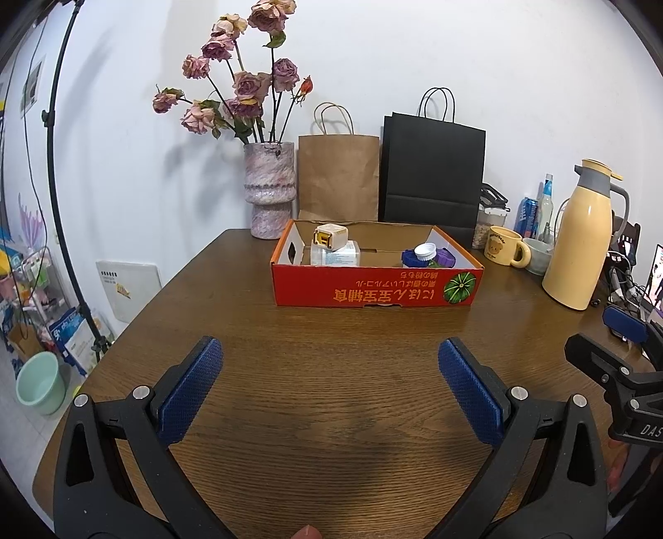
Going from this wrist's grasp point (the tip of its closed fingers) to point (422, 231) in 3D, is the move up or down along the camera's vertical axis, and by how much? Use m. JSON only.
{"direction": "up", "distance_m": 0.106}

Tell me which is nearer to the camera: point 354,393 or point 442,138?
point 354,393

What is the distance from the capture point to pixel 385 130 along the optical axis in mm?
552

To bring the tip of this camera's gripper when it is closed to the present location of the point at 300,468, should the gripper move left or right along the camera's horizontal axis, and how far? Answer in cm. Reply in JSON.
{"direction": "left", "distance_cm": 2.4}

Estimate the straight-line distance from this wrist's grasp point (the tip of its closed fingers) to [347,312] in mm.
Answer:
241

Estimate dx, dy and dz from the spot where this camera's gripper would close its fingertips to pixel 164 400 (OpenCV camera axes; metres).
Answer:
(-0.051, 0.008, -0.072)

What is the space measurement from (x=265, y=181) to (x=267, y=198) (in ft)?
0.128

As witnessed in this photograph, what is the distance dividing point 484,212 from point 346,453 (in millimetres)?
629

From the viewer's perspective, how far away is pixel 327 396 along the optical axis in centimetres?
23.1

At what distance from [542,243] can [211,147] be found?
0.980 metres

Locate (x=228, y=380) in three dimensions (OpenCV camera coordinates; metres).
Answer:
(-0.109, 0.126, 0.239)

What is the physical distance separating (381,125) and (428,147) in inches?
5.96

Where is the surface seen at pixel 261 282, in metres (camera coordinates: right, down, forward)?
(-0.119, 0.035, 0.434)

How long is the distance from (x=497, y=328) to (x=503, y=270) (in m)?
0.265

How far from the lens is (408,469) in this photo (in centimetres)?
15.5

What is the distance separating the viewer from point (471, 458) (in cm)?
15.2

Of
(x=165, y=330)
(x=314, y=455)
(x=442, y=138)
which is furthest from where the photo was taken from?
(x=442, y=138)

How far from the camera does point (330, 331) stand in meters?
0.326

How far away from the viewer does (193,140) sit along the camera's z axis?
2.024 ft

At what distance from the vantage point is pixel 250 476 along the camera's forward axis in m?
0.145

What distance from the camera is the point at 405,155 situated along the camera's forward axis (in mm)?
532

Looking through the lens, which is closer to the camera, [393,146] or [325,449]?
[325,449]

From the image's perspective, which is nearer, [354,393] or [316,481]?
[316,481]

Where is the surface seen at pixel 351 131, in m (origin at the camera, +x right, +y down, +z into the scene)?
(0.056, -0.345, 0.607)

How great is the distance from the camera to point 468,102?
54.2cm

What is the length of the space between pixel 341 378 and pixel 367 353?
2.00 inches

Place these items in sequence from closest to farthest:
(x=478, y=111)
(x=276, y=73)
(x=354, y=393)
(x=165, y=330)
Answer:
(x=354, y=393), (x=165, y=330), (x=276, y=73), (x=478, y=111)
